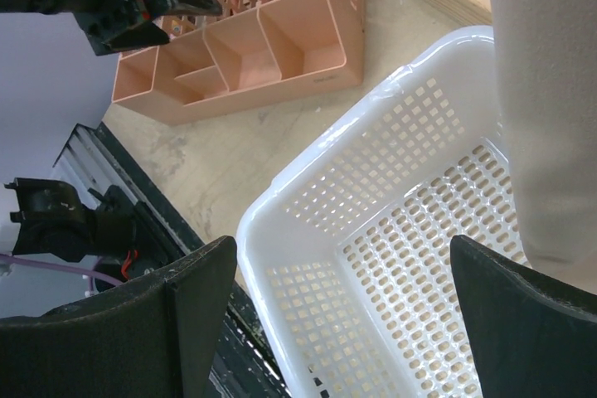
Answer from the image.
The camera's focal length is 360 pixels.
**How much further along its pointing direction must the tool tip go to reach the level of the point @ [278, 199]? No need to be exact.**
Approximately 11 centimetres.

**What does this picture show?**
A close view over dark gripper fingers shows a white plastic basket with many small holes, beside a pinkish-orange divided organizer and some black mechanical equipment.

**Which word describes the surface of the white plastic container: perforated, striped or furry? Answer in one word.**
Perforated

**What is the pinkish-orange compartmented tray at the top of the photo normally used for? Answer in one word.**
Organizing

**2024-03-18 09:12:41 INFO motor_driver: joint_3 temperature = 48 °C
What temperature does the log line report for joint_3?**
The log reports a temperature of 48 °C for joint_3.

**Determine the left-right offset of the point @ [278, 199] from the fingertips. No need to be exact.**
6 centimetres to the left.

